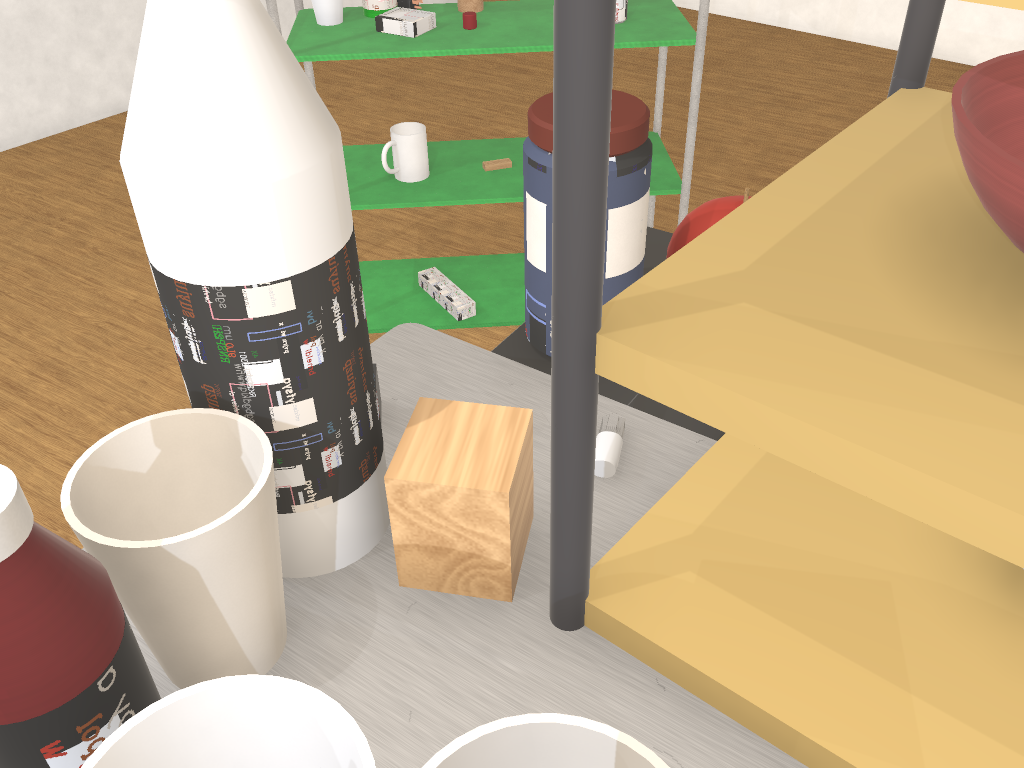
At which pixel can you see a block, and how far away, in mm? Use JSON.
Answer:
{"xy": [462, 498], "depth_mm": 365}

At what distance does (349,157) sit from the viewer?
2012 millimetres

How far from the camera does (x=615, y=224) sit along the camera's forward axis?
0.47 metres

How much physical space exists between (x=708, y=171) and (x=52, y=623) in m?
2.56

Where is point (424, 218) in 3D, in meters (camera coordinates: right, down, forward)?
(-0.230, -0.435, 2.437)

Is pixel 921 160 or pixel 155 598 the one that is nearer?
pixel 155 598

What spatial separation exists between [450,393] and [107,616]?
26.7 centimetres

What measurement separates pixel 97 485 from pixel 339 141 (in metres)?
0.15

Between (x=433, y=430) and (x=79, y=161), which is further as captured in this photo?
(x=79, y=161)

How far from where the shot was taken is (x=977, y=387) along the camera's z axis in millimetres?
271

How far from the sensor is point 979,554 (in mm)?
392

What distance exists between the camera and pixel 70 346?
199.6 cm

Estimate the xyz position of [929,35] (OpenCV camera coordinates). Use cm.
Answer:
(20.2, -16.9, 44.9)

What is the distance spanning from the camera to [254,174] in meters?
0.30

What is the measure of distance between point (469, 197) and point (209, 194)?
1578 mm

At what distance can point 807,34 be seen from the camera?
3.60 meters

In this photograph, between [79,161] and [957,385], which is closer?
[957,385]

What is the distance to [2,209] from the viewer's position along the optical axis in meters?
2.53
